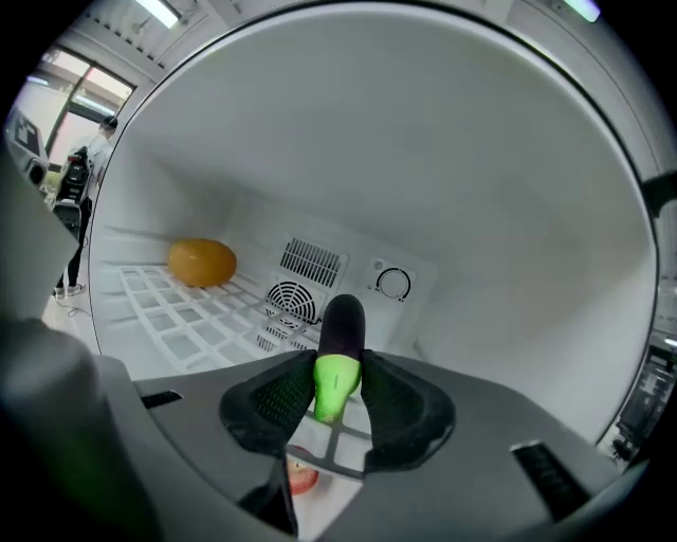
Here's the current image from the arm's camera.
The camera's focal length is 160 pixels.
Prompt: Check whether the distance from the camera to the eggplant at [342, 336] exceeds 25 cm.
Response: nope

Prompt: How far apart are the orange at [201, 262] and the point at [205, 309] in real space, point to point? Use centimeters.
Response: Best guess: 5.4 cm.

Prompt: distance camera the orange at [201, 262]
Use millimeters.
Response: That's 146 mm.

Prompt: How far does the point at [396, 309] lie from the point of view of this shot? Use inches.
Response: Approximately 8.0 in.

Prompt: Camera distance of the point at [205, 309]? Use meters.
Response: The point at [205, 309] sits about 0.135 m away.

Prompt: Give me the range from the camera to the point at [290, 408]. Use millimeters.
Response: Looks like 70 mm.

